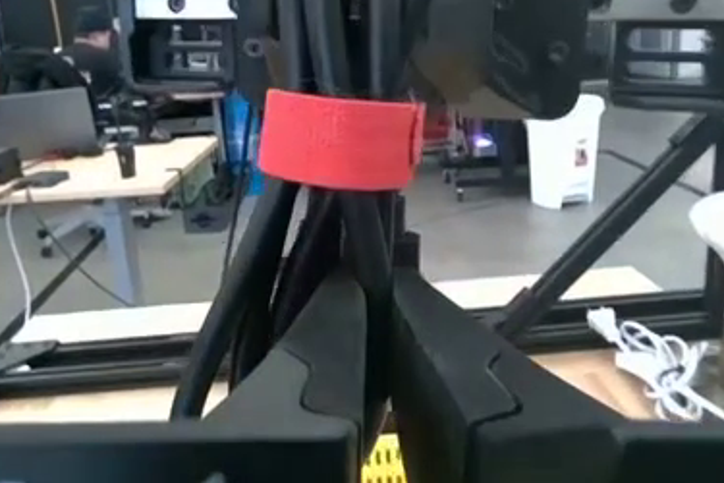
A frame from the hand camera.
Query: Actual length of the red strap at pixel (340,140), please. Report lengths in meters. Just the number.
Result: 0.024
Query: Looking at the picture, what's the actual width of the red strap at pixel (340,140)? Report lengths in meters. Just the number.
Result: 0.013
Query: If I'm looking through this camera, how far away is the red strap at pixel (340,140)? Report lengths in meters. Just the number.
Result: 0.091
